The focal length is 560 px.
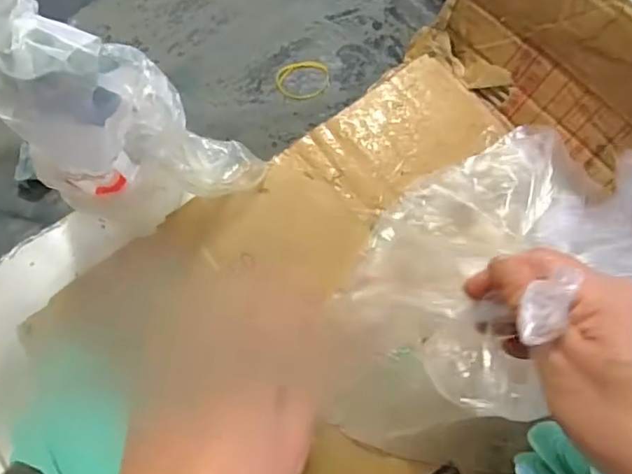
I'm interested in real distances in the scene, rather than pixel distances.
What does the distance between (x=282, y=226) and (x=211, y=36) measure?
0.657ft

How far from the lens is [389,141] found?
0.46 meters

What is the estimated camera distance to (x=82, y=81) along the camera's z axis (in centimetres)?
26.4

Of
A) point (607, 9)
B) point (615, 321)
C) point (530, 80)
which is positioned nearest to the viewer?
point (615, 321)

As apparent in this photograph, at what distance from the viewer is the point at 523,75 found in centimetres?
45.1

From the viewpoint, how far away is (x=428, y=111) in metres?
0.47

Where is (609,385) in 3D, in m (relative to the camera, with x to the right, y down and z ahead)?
(0.121, 0.062, 0.236)

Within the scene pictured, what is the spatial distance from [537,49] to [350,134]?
15.4cm

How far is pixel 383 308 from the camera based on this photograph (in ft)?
1.35

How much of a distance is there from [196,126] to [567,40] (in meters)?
0.30

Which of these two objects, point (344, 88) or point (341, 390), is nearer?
point (341, 390)

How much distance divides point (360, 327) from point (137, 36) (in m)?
0.33

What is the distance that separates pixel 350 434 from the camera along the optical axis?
0.40m

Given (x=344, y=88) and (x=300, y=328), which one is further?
(x=344, y=88)

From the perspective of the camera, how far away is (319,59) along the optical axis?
49.5 centimetres

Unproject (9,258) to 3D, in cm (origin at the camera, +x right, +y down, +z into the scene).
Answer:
(-25.2, 1.8, 44.6)

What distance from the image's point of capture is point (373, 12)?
512 millimetres

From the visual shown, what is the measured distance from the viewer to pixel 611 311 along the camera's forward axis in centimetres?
25.1

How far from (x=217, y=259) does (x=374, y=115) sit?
7.00 inches

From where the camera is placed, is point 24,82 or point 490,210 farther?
point 490,210

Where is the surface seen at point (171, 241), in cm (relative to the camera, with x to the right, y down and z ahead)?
(-11.4, 0.4, 43.4)

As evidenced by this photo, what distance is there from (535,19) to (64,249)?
0.41 m

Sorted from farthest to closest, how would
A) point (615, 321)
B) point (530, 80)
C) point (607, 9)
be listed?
point (530, 80) → point (607, 9) → point (615, 321)
